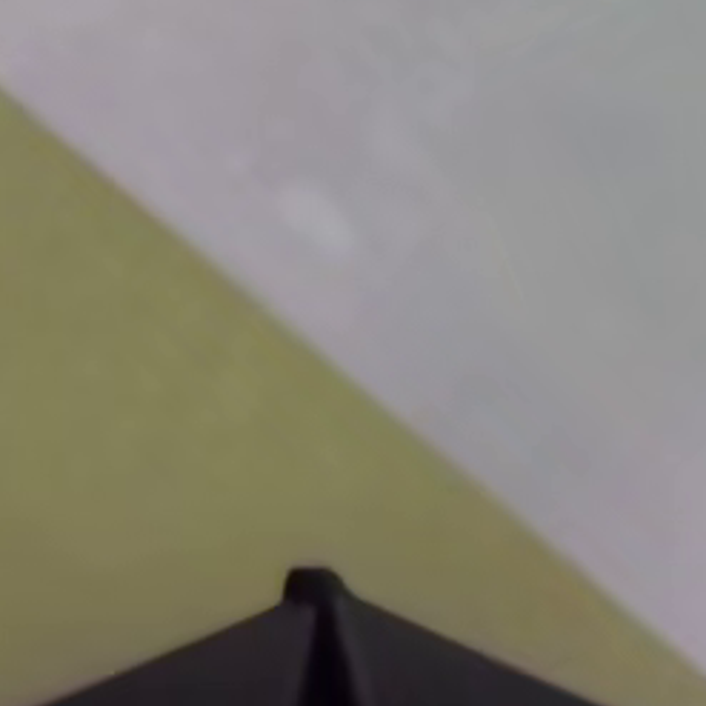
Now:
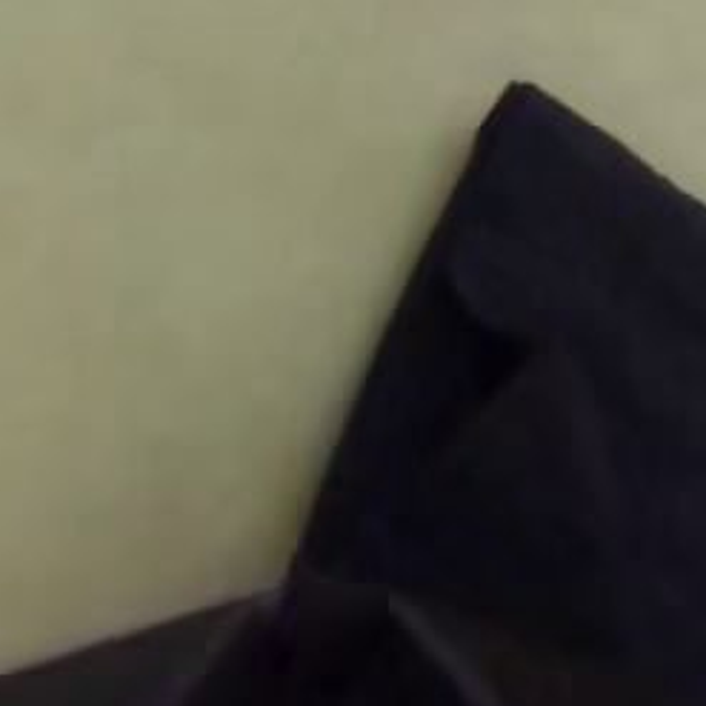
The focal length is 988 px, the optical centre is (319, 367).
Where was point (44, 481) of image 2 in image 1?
out of view
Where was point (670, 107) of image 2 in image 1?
out of view
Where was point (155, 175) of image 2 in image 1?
out of view
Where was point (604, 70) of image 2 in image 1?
out of view
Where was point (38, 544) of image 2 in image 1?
out of view
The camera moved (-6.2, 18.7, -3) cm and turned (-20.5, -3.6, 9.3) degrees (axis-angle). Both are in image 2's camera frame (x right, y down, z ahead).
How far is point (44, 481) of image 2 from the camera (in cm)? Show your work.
Same point in image 1: out of view, so can't triangulate
Depth by eye ≈ 16.3 cm
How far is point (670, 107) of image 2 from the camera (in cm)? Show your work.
Same point in image 1: out of view, so can't triangulate
Depth by eye ≈ 22.1 cm
